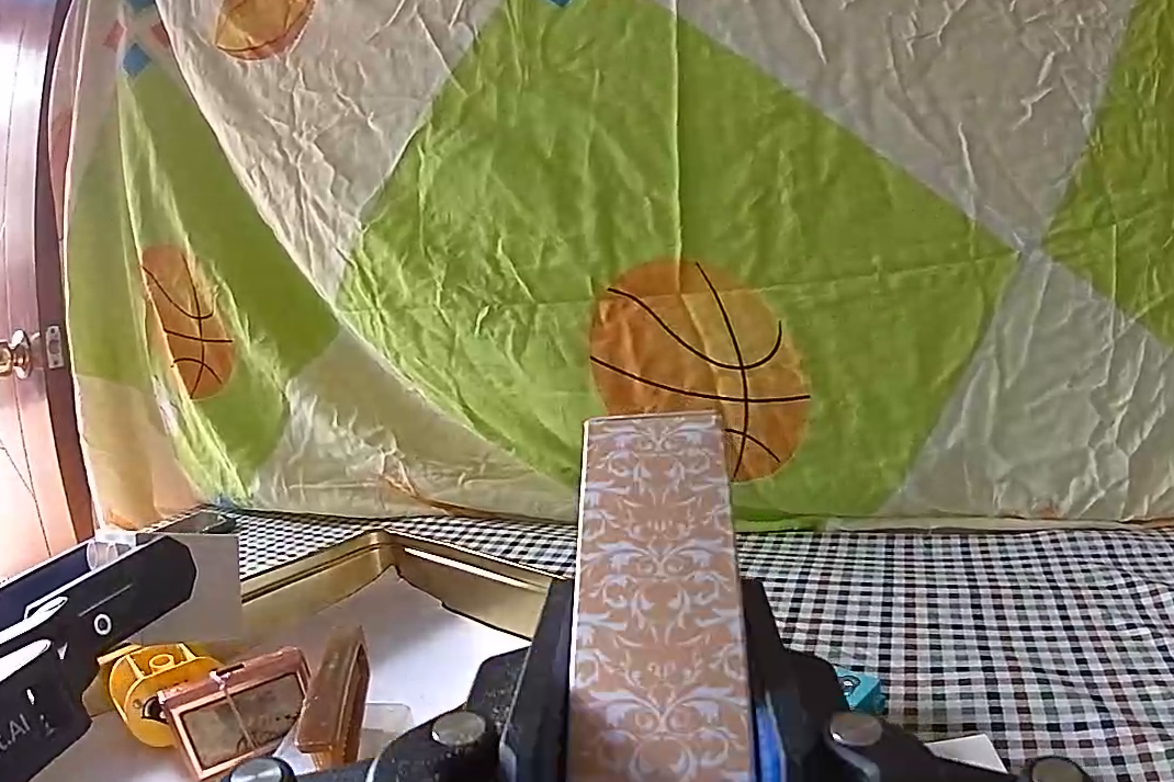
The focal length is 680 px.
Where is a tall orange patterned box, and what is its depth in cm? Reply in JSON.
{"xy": [663, 781], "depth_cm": 7.7}
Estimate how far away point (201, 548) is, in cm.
15.6
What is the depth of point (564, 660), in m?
0.094
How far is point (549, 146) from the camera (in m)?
0.455
